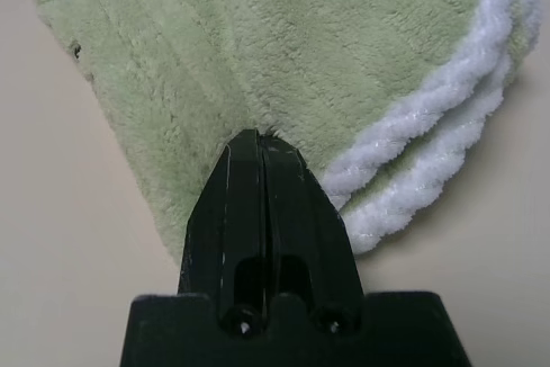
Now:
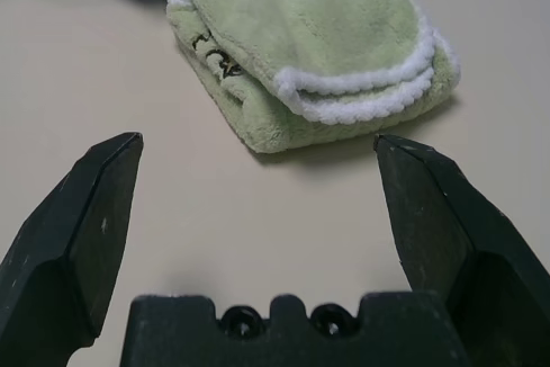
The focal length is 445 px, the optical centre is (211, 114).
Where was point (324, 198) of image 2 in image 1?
hidden
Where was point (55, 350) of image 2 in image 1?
on the gripper
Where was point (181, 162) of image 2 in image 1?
[128, 292]
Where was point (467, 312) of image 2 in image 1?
on the gripper
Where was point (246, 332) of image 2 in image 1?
on the gripper
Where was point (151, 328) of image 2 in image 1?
on the gripper
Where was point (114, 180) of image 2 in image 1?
on the gripper
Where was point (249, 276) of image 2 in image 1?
out of view
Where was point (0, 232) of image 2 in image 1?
out of view
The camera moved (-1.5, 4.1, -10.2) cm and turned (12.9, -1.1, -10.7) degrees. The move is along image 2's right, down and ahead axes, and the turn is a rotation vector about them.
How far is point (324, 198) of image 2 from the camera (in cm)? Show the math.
Same point in image 1: hidden, so can't triangulate
Depth ≈ 19.0 cm
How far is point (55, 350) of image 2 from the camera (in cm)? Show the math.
Same point in image 1: it moves with the camera, so can't triangulate
Depth ≈ 8.2 cm
